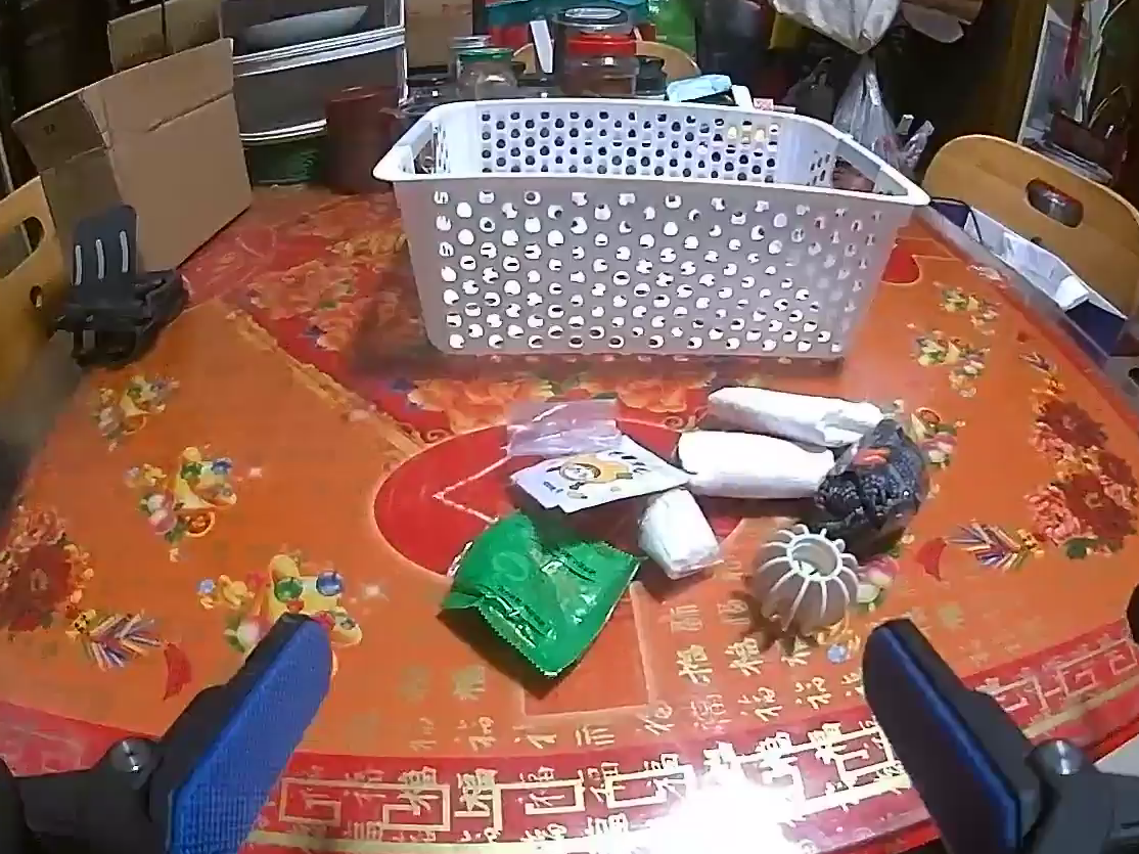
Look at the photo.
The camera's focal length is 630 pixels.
Rotate the picture 270 degrees clockwise. Does the white ribbed ball end up above or below the cartoon-printed packet near (x=589, y=480)? Return JSON.
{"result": "above"}
From the camera's view, is it untrue that the green packet near (x=543, y=585) is not to the left of the white ribbed ball? Return JSON.
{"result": "yes"}
If the box drawn around the green packet near (x=543, y=585) is expanded until it covers the dark soft toy too, which vertical edge of the box stays where it was, the left or right one? Return JSON.
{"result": "left"}
